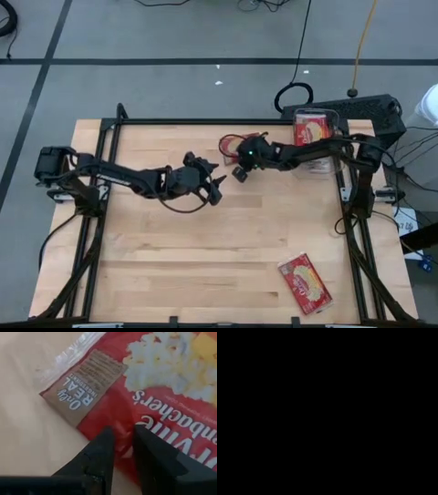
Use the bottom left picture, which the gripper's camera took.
- move to the popcorn bag at [202, 411] in tool frame: 4.4 cm to the right, 1.1 cm up and 0.5 cm forward
